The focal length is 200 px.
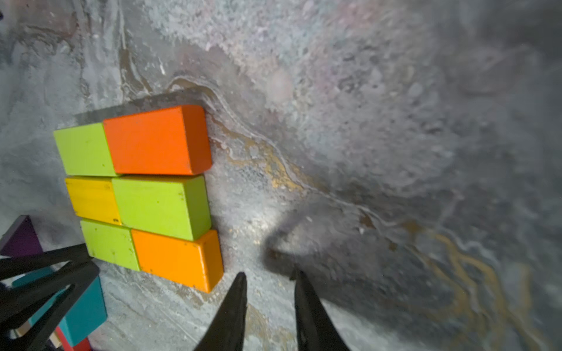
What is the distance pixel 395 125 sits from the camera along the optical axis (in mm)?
69

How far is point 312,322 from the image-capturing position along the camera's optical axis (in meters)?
0.064

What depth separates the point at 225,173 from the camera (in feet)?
0.334

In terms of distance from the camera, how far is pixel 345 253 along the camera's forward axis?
0.087m

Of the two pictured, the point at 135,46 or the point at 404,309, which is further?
the point at 135,46

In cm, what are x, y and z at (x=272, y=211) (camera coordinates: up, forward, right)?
(-1.8, 9.6, 0.0)

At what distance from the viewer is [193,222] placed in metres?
0.099

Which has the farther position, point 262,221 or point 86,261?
point 86,261

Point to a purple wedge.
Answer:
(19, 240)

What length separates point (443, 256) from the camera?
72 mm

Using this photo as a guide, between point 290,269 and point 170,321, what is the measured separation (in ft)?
0.403

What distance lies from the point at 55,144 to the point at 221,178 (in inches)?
6.52

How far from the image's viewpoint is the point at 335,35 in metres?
0.069

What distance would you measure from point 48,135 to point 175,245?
162mm

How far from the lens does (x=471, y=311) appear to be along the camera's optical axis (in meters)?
0.073

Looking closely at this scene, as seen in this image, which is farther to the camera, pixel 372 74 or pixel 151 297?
pixel 151 297

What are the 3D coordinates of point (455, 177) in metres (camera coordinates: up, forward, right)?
(-0.002, 0.065, 0.061)

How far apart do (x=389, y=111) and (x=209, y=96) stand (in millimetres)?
77
